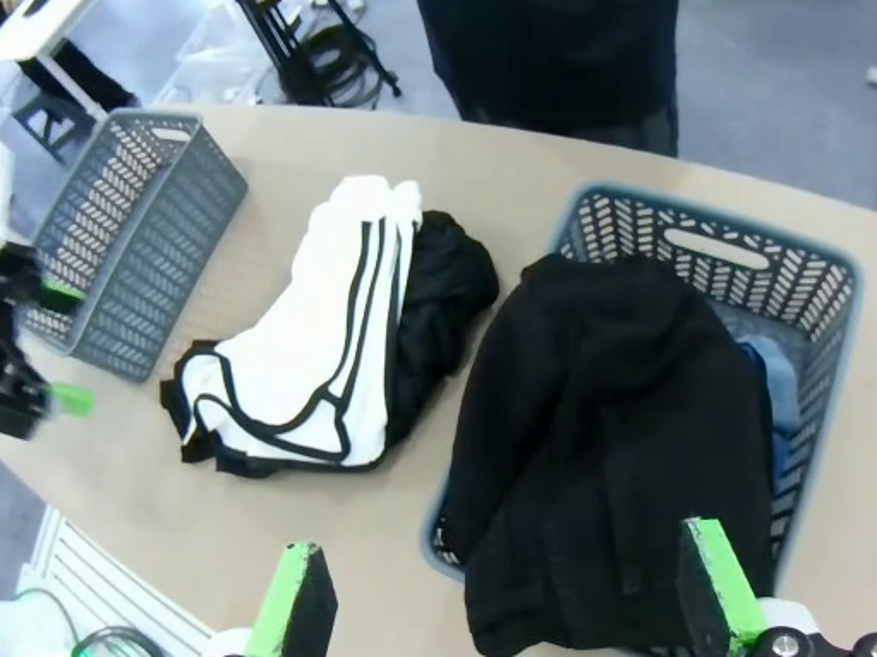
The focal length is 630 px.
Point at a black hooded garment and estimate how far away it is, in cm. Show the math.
Pixel: (604, 426)
Edges: (453, 456), (772, 452)
Apparent size = √((772 - 453)² + (456 - 452)²) = 319 px
Physical size ≈ 19.4 cm
Depth = focal length · physical size / apparent size = 630 · 19.4 / 319 = 38.3 cm
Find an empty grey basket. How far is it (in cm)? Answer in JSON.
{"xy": [131, 235], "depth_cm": 53.8}
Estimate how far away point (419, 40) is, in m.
1.924
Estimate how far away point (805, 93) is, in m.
1.610
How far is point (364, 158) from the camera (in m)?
0.663
